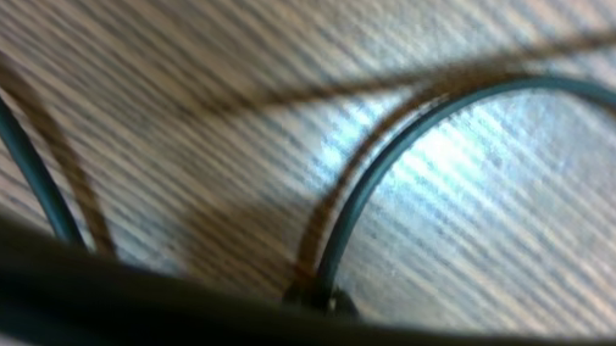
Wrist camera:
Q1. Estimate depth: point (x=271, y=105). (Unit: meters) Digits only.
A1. 0.090

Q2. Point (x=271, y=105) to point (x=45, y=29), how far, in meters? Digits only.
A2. 0.049

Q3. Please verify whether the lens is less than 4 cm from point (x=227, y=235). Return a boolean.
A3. false

